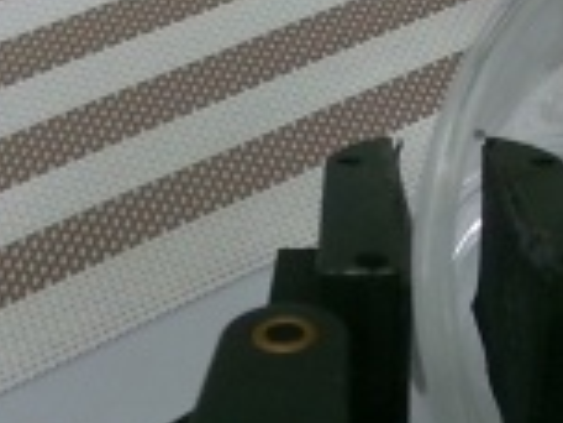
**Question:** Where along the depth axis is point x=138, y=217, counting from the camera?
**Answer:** 162 millimeters

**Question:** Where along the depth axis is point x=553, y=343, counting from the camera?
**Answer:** 73 millimeters

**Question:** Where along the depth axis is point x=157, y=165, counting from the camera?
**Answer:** 166 millimeters

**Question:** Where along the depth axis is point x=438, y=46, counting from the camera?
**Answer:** 175 millimeters

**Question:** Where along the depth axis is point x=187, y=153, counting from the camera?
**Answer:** 166 millimeters

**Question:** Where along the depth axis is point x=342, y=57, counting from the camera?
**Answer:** 174 millimeters

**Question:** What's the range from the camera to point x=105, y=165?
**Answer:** 166 millimeters

